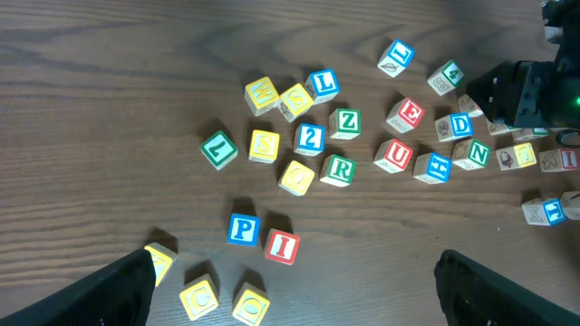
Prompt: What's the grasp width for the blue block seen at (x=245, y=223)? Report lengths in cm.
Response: 3.0 centimeters

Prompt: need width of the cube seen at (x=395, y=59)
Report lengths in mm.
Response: 35 millimeters

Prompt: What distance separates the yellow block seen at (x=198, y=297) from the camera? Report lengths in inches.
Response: 11.5 inches

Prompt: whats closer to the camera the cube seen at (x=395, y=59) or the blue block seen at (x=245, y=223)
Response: The blue block

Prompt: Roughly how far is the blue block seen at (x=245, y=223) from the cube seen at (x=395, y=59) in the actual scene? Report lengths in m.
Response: 0.278 meters

